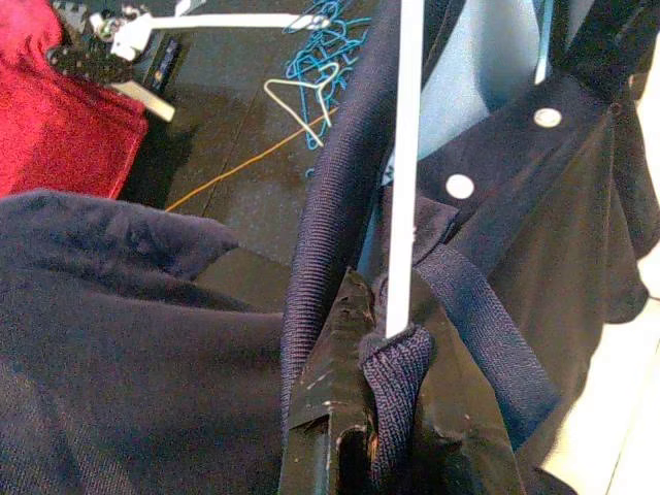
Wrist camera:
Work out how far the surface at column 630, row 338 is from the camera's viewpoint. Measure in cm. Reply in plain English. In camera coordinates, the surface at column 630, row 338 has a depth of 68.9cm.
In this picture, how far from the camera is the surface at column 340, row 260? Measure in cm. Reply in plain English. The estimated depth of the surface at column 340, row 260 from the camera is 10.2cm.
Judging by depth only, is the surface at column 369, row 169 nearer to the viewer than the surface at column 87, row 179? yes
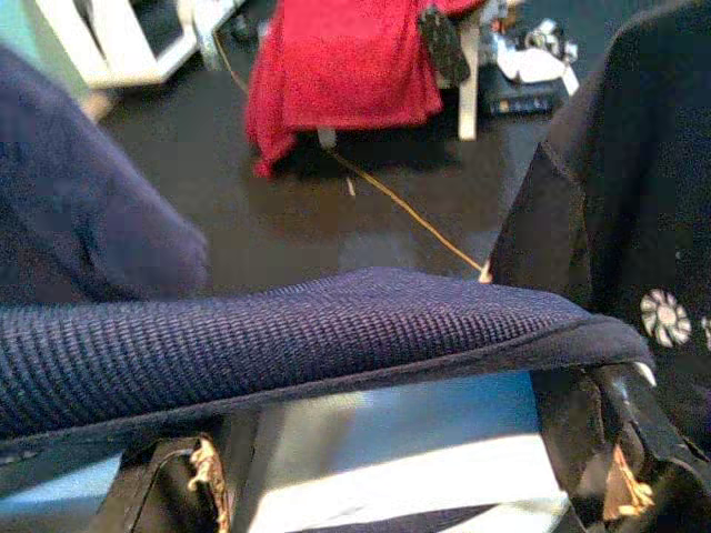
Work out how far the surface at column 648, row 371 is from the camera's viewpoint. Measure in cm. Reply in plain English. In camera coordinates, the surface at column 648, row 371 has a depth of 7.7cm.
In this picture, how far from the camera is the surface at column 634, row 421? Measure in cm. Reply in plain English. The estimated depth of the surface at column 634, row 421 from the camera is 6.5cm.
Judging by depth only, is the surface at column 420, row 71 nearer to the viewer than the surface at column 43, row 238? no
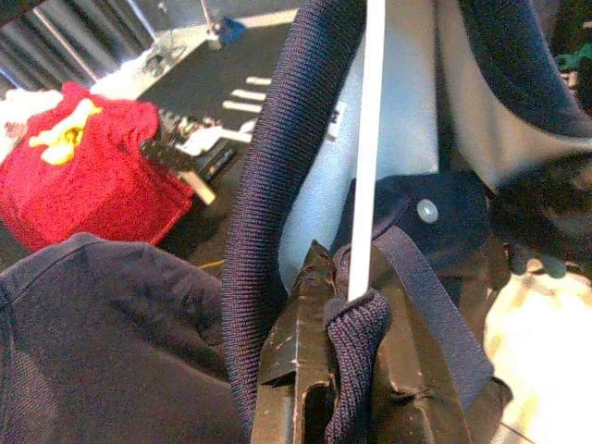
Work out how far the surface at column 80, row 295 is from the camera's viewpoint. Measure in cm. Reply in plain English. In camera coordinates, the surface at column 80, row 295 has a depth of 26.4cm.
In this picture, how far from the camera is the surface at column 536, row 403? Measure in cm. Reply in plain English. The estimated depth of the surface at column 536, row 403 from the camera is 74.1cm.
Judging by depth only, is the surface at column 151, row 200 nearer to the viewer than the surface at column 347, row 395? no
